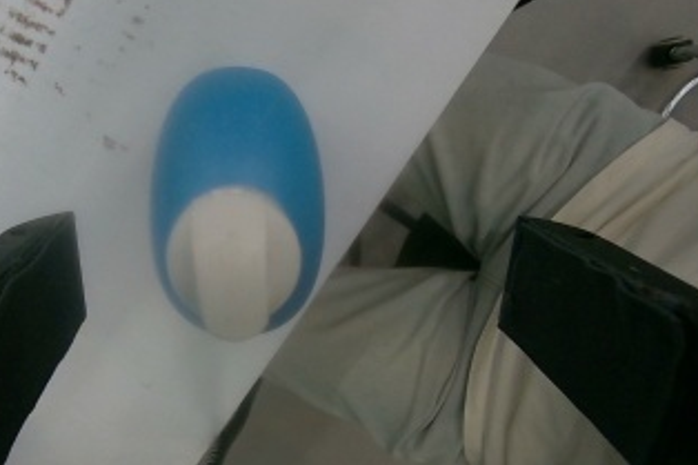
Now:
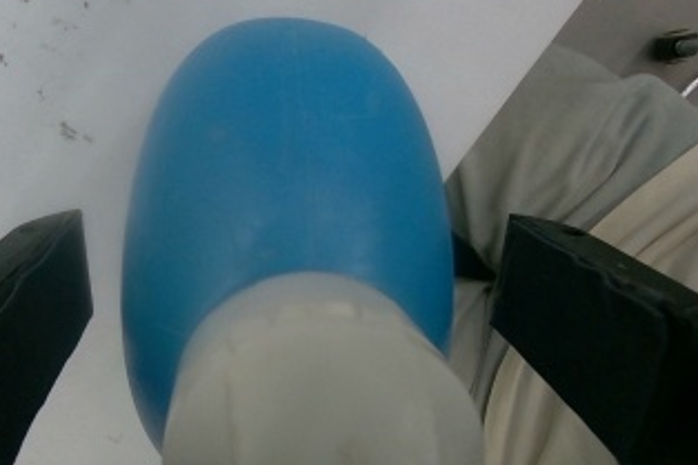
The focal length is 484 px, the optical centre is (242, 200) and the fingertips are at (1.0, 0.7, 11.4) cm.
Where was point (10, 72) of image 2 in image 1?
[66, 100]
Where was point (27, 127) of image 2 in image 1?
[79, 140]
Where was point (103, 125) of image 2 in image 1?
[135, 137]
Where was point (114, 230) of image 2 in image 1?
[145, 215]
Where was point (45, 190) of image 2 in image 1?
[93, 187]
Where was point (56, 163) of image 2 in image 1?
[101, 167]
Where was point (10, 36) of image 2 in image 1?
[67, 74]
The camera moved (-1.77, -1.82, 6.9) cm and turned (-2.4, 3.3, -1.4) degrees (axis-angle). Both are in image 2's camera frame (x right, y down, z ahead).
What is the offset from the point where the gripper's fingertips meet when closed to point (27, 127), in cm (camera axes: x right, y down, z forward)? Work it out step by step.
Match in image 1: (79, 140)
Lens distortion: small
With the camera's turn undone = (79, 140) rotated by (2.4, -3.3, 1.4) degrees = (48, 113)
Disparity in x = 48 - 27 = 21 px
Pixels from centre = 48 - 242 = -194 px
Depth = (focal length * move right - pixels from centre * move ahead) / disparity = (484 * (-1.77) - (-194) * 6.9) / 21 = (-856.68 - (-1338.6)) / 21 = 481.92 / 21 = 22.9 cm
Right of the camera = (x - centre x) * depth / focal length = (27 - 242) * 22.9 / 484 = -10.2 cm
Down from the camera = (y - centre y) * depth / focal length = (127 - 200) * 22.9 / 484 = -3.5 cm
Offset = (right, down, depth) - fingertips = (-10.2, -3.5, 22.9) - (1.0, 0.7, 11.4) = (-11.2, -4.2, 11.5) cm
Is that point where the fingertips would close? no
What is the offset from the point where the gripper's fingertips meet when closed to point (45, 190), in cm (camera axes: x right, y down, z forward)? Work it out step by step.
Match in image 1: (93, 187)
Lens distortion: small
With the camera's turn undone = (93, 187) rotated by (2.4, -3.3, 1.4) degrees = (62, 162)
Disparity in y = 162 - 190 = -28 px
Pixels from centre = 162 - 200 = -38 px
Depth = (focal length * move down - pixels from centre * move ahead) / disparity = (484 * (-1.82) - (-38) * 6.9) / (-28) = (-880.88 - (-262.2)) / (-28) = -618.68 / (-28) = 22.1 cm
Right of the camera = (x - centre x) * depth / focal length = (45 - 242) * 22.1 / 484 = -9.0 cm
Down from the camera = (y - centre y) * depth / focal length = (190 - 200) * 22.1 / 484 = -0.5 cm
Offset = (right, down, depth) - fingertips = (-9.0, -0.5, 22.1) - (1.0, 0.7, 11.4) = (-10.0, -1.2, 10.7) cm
Is that point where the fingertips would close? no
